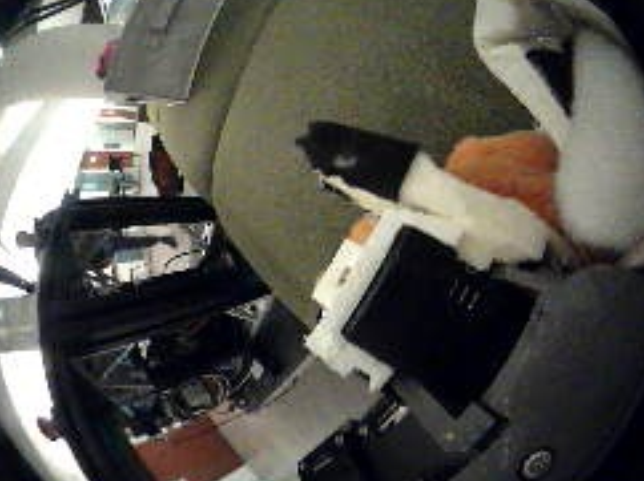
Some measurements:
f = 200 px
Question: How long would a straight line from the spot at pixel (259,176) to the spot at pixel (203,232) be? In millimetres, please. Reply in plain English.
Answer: The spot at pixel (259,176) and the spot at pixel (203,232) sit about 404 millimetres from each other.

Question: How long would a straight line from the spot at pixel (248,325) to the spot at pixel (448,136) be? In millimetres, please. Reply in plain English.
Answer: The spot at pixel (248,325) and the spot at pixel (448,136) sit about 483 millimetres from each other.

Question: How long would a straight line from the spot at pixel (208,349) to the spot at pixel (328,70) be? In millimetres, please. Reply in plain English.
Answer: The spot at pixel (208,349) and the spot at pixel (328,70) sit about 531 millimetres from each other.

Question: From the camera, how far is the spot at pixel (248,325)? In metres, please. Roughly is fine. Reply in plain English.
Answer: The range from the camera to the spot at pixel (248,325) is 0.43 metres.

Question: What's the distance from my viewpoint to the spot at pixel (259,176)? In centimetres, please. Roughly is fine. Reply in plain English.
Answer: The z-distance from the camera to the spot at pixel (259,176) is 18 centimetres.

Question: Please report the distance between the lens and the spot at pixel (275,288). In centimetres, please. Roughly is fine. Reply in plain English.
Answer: Looking through the camera, the spot at pixel (275,288) is about 20 centimetres away.

